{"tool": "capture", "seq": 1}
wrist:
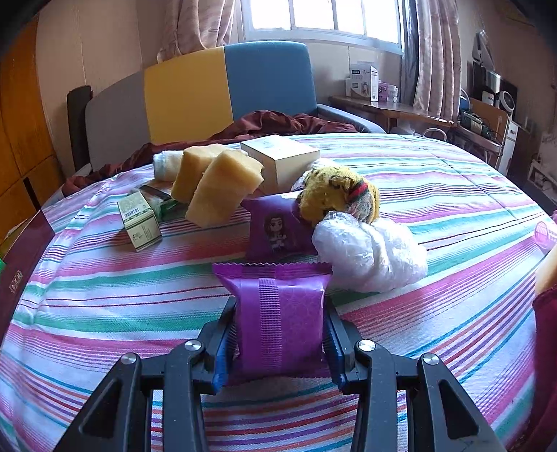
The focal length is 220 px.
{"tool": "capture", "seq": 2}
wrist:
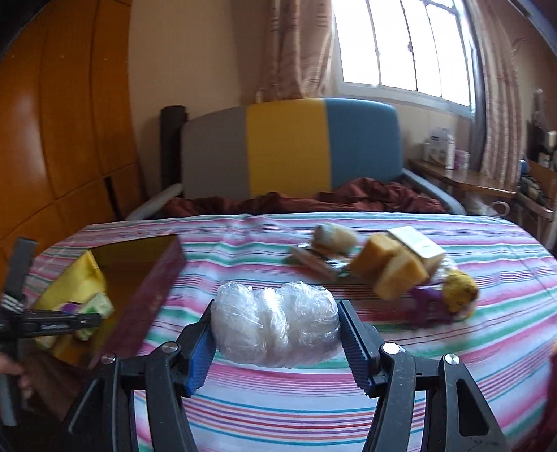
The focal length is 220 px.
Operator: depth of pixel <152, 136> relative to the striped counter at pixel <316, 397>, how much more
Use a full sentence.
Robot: Pixel <152, 136> is more remote from the camera than the striped counter at pixel <316, 397> by 110.4 cm.
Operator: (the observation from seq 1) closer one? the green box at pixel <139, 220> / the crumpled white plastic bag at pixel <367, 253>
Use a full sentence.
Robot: Of the two, the green box at pixel <139, 220> and the crumpled white plastic bag at pixel <367, 253>, the one nearest the camera is the crumpled white plastic bag.
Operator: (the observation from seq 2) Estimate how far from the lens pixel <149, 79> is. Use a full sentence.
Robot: Seen from the camera, pixel <149, 79> lies at a depth of 107.6 cm.
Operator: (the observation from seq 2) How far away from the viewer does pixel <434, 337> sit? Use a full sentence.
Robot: The depth of pixel <434, 337> is 18.4 cm.
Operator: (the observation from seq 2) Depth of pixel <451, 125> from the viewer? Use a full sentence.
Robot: The camera sees pixel <451, 125> at a depth of 106.7 cm.
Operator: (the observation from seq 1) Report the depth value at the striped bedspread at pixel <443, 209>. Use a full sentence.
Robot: Seen from the camera, the striped bedspread at pixel <443, 209> lies at a depth of 20.3 cm.
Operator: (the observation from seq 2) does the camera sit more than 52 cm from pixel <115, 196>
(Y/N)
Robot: Y.
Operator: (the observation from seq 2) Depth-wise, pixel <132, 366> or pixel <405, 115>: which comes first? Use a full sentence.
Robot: The nearer to the camera, of pixel <132, 366> and pixel <405, 115>, is pixel <132, 366>.
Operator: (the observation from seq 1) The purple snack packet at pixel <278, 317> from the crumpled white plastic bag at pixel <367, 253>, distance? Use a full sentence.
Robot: A string stretched from the purple snack packet at pixel <278, 317> to the crumpled white plastic bag at pixel <367, 253> would measure 5.5 cm.
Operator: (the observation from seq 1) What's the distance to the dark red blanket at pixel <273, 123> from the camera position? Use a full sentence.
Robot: The estimated depth of the dark red blanket at pixel <273, 123> from the camera is 59.1 cm.
